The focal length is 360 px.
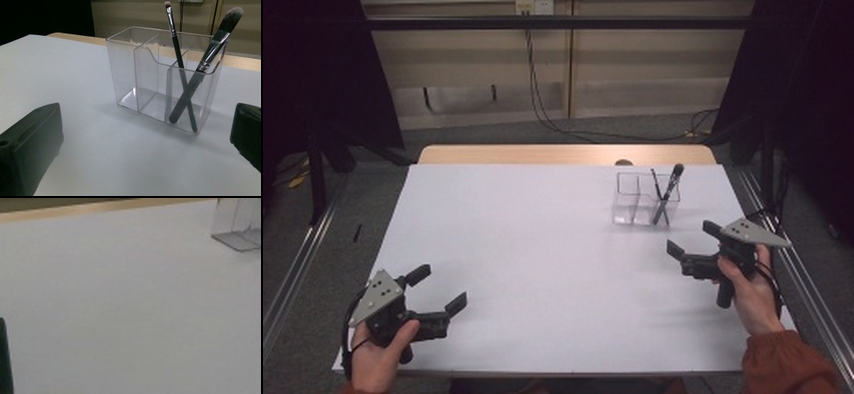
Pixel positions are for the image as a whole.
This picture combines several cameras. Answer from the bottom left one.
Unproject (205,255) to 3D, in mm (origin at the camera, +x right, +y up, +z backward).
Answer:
(89, 48, -426)

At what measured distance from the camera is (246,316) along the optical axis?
0.318 metres

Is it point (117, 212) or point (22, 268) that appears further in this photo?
point (117, 212)

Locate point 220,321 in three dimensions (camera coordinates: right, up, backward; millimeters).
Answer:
(77, -22, -307)

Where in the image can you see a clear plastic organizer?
(256, 207)

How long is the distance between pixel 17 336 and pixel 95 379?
72 millimetres

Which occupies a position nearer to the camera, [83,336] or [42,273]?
[83,336]

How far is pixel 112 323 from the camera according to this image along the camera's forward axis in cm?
29.1

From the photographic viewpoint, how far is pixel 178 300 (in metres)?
0.332

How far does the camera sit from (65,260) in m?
0.379

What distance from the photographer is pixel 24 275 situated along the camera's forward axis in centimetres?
34.5

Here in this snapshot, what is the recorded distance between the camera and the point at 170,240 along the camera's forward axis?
456mm

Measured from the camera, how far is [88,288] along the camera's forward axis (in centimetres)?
33.5

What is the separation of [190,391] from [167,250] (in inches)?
8.93

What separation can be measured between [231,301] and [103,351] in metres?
0.144

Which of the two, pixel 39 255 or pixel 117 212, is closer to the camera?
pixel 39 255

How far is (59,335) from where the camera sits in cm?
27.2

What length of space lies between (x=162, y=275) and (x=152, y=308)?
6.8cm
